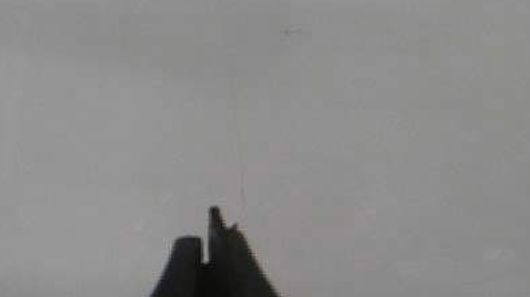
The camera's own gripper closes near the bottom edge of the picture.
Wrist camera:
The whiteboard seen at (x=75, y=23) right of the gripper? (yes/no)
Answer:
no
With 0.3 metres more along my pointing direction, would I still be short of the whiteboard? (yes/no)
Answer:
no
